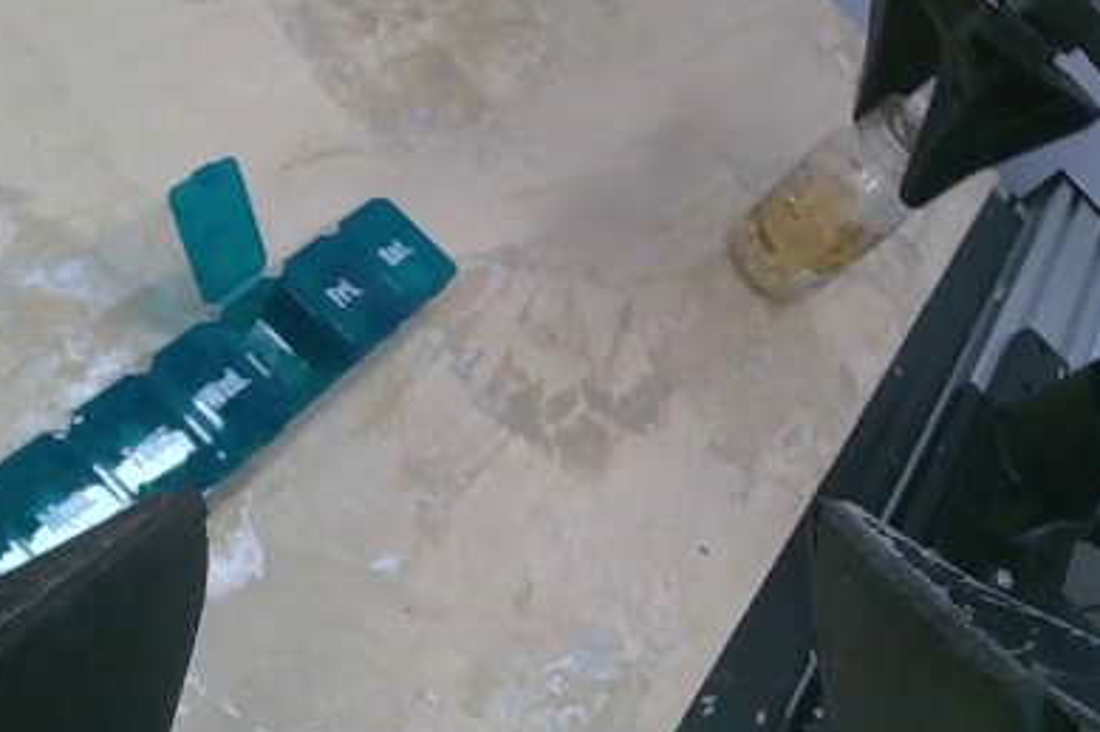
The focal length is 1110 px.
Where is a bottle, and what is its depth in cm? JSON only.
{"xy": [827, 216], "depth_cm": 46.9}
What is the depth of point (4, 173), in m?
0.340
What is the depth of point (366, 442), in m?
0.362
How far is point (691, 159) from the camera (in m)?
0.540
